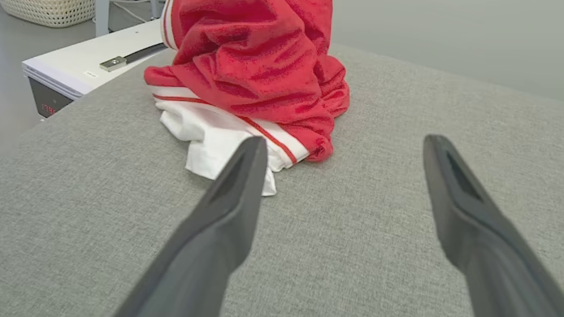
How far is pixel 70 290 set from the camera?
22.2cm

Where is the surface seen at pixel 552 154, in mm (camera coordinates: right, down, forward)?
(235, -2, 320)

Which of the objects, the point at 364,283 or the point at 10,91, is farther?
the point at 10,91

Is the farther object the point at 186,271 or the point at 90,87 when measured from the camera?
the point at 90,87

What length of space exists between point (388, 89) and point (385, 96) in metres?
0.017

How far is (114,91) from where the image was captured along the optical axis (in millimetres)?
382

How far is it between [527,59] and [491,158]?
0.422m

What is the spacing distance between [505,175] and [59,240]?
30.7 centimetres

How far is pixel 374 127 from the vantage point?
334mm

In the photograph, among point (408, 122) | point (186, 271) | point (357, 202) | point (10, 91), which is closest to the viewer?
point (186, 271)

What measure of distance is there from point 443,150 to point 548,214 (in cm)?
23.0

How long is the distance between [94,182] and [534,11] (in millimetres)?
646

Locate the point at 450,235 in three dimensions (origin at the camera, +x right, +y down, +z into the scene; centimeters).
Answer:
(3.6, 1.6, 8.2)

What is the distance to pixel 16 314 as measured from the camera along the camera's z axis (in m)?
0.213

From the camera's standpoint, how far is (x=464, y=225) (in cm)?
7.6

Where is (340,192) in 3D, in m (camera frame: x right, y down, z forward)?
(0.041, 0.023, 0.275)

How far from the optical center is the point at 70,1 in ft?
3.994

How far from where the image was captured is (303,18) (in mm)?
298

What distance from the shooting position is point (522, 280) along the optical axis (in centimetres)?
6.2

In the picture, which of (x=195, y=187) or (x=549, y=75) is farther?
(x=549, y=75)

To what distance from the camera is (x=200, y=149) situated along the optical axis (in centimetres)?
26.6

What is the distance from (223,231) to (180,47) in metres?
0.264

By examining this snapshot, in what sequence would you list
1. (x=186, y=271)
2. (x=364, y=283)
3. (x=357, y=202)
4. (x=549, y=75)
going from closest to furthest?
(x=186, y=271), (x=364, y=283), (x=357, y=202), (x=549, y=75)
